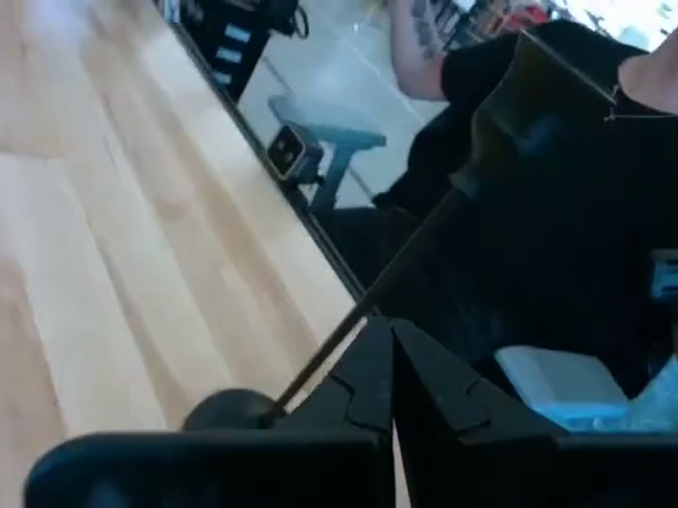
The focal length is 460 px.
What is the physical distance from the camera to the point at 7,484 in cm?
17.1

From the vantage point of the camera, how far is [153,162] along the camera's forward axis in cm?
31.5

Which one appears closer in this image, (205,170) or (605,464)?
(605,464)

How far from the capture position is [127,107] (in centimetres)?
33.4

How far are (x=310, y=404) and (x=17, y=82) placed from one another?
32.7 cm

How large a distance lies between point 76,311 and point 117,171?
10.6cm

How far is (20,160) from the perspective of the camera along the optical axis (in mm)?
258

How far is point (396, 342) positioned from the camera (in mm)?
90

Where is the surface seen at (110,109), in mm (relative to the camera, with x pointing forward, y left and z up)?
(324, 160, 102)

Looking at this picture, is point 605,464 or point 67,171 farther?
point 67,171

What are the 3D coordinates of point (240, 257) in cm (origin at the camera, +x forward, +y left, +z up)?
(30.7, 6.5, -0.2)

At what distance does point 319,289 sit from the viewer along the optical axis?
1.087ft

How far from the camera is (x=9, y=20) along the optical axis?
320 millimetres

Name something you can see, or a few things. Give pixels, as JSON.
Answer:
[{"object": "person", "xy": [599, 242]}]

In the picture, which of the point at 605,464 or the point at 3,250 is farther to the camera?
the point at 3,250

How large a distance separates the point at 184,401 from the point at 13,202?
0.137m

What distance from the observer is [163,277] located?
264 millimetres

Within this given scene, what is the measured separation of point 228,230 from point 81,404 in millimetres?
146
